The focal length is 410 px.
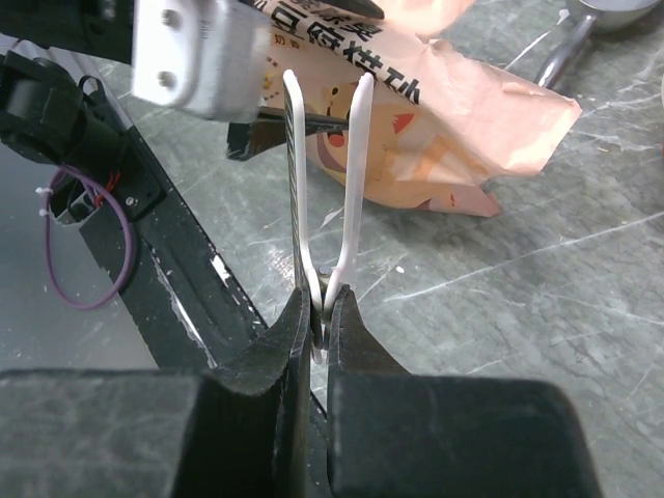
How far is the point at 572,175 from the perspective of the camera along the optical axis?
35.5 centimetres

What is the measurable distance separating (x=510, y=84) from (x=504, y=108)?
0.013 metres

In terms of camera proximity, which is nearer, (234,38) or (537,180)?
(234,38)

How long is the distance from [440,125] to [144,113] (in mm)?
413

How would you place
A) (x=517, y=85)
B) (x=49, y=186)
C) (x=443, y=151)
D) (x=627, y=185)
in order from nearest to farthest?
(x=517, y=85)
(x=443, y=151)
(x=627, y=185)
(x=49, y=186)

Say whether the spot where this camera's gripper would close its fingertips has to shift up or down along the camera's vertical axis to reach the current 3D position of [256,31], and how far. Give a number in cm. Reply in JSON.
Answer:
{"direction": "up", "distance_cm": 9.7}

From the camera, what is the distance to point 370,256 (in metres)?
0.387

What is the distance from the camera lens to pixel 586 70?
372mm

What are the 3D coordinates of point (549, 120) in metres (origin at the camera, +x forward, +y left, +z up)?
(0.234, -0.121, 0.073)

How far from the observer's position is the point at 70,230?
49.2 centimetres

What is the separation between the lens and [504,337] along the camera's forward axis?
33.9cm

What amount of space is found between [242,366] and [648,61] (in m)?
0.448

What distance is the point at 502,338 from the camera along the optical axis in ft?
1.114

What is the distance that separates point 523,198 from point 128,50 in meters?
0.318

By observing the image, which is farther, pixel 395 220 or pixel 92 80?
pixel 92 80

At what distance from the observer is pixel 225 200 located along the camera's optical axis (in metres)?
0.447

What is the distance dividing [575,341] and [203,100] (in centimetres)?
32.5

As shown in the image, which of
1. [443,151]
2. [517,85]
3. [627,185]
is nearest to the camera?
[517,85]

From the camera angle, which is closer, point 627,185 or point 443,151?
point 443,151

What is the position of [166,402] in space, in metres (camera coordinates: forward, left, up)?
(0.032, 0.014, -0.012)

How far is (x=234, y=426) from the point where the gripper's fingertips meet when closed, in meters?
0.106

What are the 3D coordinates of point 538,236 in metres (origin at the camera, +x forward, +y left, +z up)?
(0.351, -0.172, 0.009)

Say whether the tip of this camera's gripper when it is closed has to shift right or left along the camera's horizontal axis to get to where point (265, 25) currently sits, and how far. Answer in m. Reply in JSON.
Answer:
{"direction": "left", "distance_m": 0.023}

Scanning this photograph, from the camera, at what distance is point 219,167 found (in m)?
0.459

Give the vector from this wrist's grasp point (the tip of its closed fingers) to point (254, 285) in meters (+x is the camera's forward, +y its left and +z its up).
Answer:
(0.264, 0.081, -0.021)

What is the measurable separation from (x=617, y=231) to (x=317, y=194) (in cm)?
26.9

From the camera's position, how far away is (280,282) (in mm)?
406
